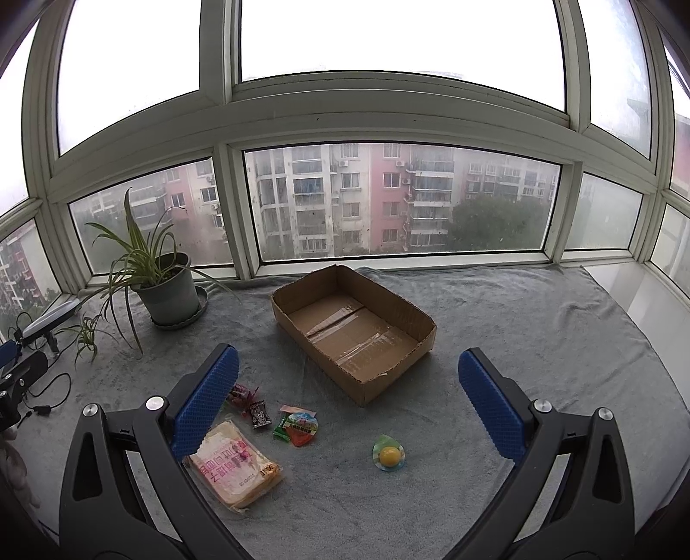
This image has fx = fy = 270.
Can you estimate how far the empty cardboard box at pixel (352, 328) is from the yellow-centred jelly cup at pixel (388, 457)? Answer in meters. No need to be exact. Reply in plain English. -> They're about 0.25 meters apart.
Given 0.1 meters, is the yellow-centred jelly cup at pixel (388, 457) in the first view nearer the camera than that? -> No
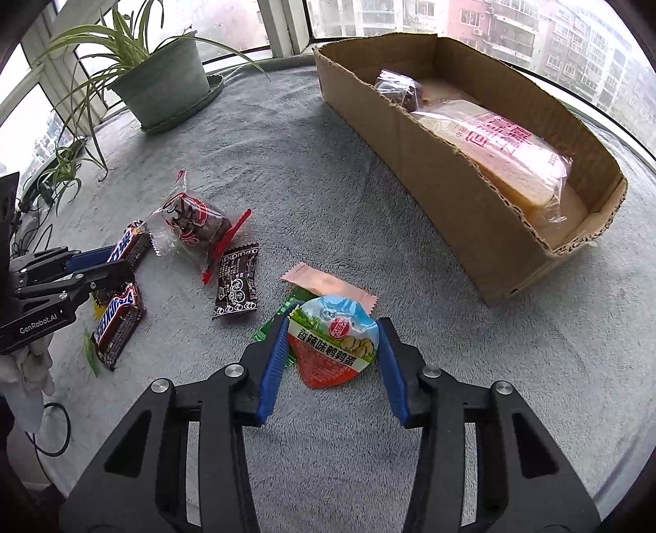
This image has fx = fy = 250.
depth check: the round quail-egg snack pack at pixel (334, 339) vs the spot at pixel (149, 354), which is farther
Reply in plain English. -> Probably the spot at pixel (149, 354).
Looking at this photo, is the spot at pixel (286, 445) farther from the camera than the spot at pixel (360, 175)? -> No
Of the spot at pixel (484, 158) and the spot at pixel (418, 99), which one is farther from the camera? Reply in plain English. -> That would be the spot at pixel (418, 99).
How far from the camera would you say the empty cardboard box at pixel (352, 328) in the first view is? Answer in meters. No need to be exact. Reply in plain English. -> It's 0.48 meters away.
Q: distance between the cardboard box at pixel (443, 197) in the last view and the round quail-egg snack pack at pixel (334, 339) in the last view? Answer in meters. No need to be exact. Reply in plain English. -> Somewhere around 0.09 meters.
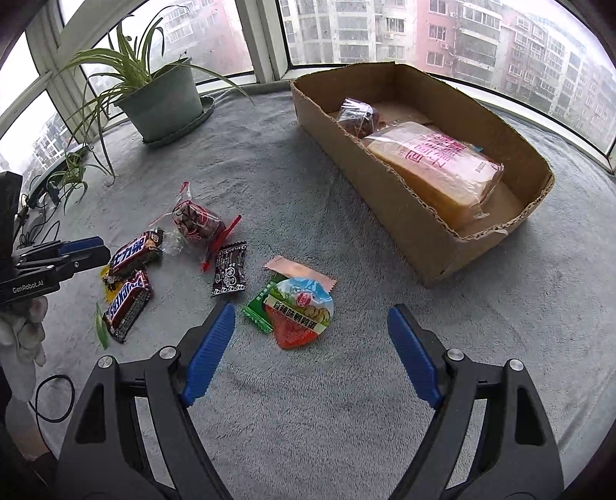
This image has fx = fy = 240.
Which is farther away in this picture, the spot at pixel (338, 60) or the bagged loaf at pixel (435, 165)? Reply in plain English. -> My answer is the spot at pixel (338, 60).
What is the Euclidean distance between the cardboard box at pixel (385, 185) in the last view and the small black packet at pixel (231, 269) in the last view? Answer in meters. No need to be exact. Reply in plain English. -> Straight line: 0.12 meters.
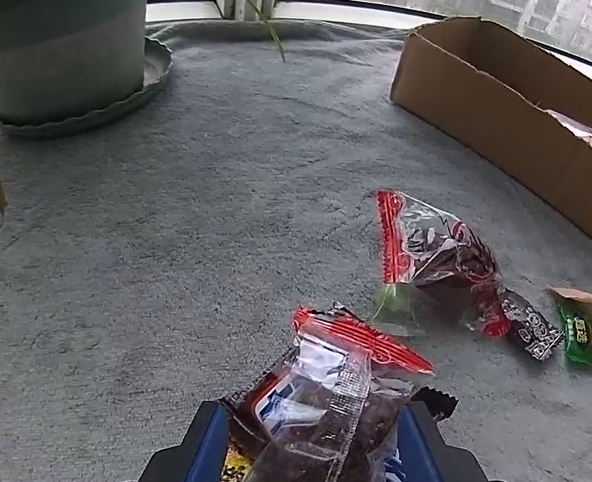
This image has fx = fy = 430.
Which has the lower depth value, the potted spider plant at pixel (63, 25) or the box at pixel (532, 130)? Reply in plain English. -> Closer: the potted spider plant
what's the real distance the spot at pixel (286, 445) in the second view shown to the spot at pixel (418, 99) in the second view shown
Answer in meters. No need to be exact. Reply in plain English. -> Estimated: 0.26 meters.
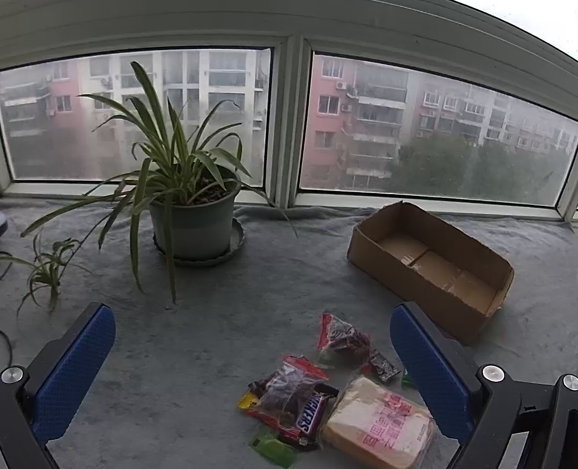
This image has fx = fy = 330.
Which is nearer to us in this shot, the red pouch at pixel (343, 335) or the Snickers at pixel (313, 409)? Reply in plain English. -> That's the Snickers.
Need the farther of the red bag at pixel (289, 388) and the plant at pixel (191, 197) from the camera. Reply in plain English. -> I'd go with the plant.
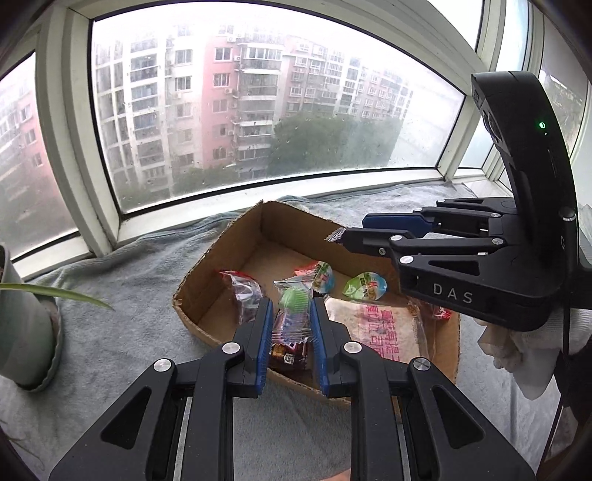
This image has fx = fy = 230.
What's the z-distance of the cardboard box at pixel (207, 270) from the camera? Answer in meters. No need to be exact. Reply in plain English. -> The cardboard box at pixel (207, 270) sits about 0.21 meters away.
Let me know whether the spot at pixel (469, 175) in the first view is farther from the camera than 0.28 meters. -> Yes
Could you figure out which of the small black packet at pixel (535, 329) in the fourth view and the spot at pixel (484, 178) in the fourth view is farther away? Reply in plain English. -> The spot at pixel (484, 178) in the fourth view is further.
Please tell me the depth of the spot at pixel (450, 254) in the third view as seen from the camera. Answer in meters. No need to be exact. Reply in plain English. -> That's 0.11 meters.
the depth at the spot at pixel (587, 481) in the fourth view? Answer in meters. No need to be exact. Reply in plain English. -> About 0.15 meters.
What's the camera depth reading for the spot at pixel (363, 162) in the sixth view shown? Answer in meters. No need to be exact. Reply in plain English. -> It's 0.45 meters away.
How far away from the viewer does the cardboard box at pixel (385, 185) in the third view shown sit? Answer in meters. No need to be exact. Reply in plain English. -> Around 0.14 meters.
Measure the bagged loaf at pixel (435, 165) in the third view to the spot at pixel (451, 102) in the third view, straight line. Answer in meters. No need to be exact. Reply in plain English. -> 0.15 meters
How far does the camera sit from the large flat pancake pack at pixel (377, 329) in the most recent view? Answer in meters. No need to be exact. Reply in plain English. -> Somewhere near 0.19 meters.
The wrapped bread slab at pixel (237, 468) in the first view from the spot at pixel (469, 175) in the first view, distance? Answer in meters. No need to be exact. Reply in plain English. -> Roughly 0.70 meters in a straight line.
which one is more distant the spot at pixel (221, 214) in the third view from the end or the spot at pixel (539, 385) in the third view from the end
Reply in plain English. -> The spot at pixel (221, 214) in the third view from the end, by depth.
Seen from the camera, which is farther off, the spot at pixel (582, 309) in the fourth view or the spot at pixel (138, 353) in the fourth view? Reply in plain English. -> The more distant is the spot at pixel (582, 309) in the fourth view.
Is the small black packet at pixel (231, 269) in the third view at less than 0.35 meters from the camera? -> Yes
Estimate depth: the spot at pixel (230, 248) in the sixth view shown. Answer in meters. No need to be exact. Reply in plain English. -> I'd say 0.24 meters.
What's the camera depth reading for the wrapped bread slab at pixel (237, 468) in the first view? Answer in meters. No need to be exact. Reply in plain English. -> Estimated at 0.23 meters.
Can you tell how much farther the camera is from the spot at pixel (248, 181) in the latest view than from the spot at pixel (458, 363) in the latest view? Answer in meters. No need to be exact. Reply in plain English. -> Looks like 0.20 meters.
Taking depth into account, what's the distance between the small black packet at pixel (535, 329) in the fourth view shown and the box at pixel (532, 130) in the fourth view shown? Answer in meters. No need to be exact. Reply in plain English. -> Just about 0.14 meters.
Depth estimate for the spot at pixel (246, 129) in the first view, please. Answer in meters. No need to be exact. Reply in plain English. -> Looks like 0.42 meters.
